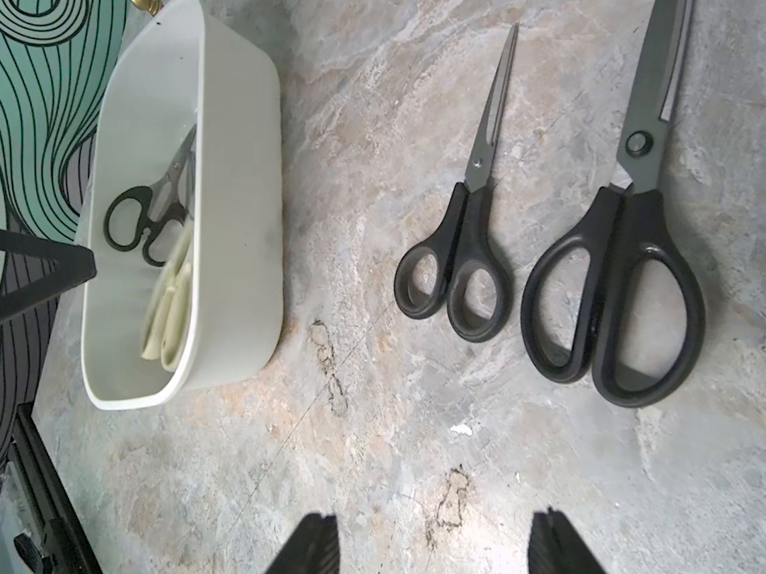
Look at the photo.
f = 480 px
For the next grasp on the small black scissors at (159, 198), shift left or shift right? left
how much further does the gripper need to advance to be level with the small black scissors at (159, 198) around 299 millimeters
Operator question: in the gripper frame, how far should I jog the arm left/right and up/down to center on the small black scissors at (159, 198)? left 214 millimeters; down 37 millimeters
